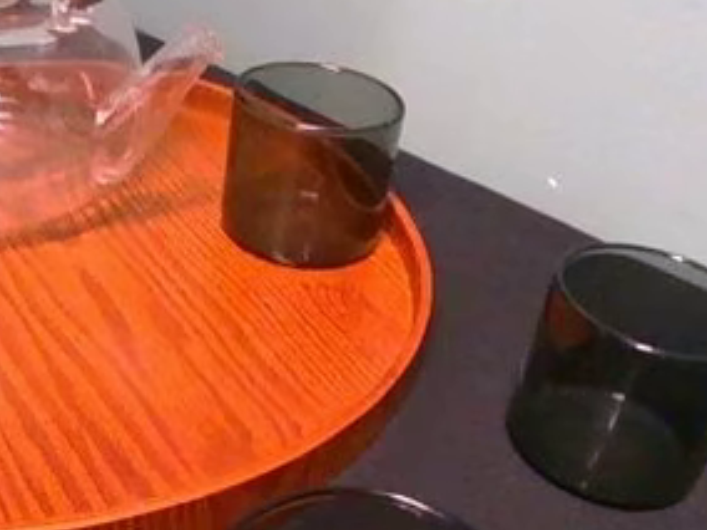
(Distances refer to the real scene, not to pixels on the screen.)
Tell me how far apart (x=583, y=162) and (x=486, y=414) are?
18.5cm

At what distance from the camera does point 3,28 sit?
0.341 m

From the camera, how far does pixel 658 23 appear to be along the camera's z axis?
17.16 inches

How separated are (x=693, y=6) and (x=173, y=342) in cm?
25.8

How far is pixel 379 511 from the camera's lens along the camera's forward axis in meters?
0.204

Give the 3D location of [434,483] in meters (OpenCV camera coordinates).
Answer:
(0.025, 0.067, 0.297)

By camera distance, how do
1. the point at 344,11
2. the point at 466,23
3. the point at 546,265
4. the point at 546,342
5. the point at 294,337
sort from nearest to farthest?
the point at 546,342, the point at 294,337, the point at 546,265, the point at 466,23, the point at 344,11

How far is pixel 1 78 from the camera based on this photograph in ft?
1.108

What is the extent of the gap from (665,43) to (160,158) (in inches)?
8.88

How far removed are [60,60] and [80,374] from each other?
0.377 feet

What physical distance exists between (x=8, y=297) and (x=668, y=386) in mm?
218

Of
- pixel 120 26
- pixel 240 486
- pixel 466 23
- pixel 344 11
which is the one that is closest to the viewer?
pixel 240 486

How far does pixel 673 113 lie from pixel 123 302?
253 millimetres

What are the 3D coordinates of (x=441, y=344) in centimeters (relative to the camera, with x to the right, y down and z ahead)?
(3.3, 3.0, 36.6)

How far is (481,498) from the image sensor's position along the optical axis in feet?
0.963

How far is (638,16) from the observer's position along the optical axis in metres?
0.440

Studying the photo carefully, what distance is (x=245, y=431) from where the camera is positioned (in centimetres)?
29.6

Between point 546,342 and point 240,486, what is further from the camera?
point 546,342

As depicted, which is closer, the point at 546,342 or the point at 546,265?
the point at 546,342

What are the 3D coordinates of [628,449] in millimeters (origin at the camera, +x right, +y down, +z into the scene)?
(82, 55, 291)

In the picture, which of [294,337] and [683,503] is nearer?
[683,503]

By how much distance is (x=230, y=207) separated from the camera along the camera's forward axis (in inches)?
15.54

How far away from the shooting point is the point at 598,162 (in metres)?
0.471
